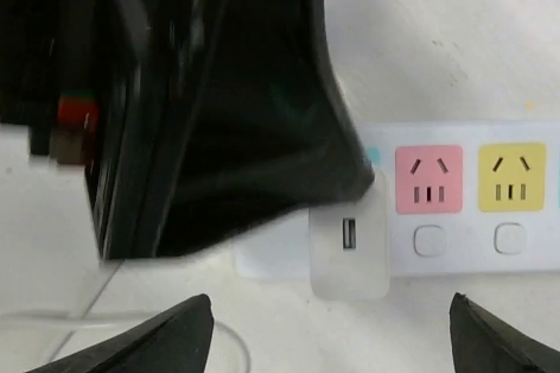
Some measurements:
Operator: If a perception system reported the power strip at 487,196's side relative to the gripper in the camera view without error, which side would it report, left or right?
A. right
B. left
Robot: A. right
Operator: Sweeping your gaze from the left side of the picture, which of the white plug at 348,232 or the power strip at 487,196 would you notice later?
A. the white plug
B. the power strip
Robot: B. the power strip
